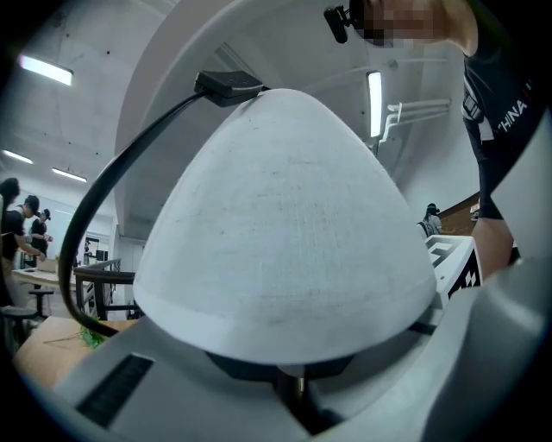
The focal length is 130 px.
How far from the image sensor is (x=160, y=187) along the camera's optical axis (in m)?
3.50

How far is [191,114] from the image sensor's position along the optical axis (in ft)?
6.42

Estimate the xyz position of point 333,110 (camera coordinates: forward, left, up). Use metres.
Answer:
(1.799, -1.034, 1.940)

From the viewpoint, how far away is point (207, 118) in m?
2.15

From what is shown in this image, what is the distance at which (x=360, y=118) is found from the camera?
6.285 feet

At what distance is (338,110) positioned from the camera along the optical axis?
1.81m

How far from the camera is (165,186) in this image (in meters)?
3.50

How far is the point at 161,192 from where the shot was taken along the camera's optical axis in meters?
3.68

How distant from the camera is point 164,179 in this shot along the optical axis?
3257 mm

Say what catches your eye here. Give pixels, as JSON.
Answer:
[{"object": "shade", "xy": [285, 233]}]
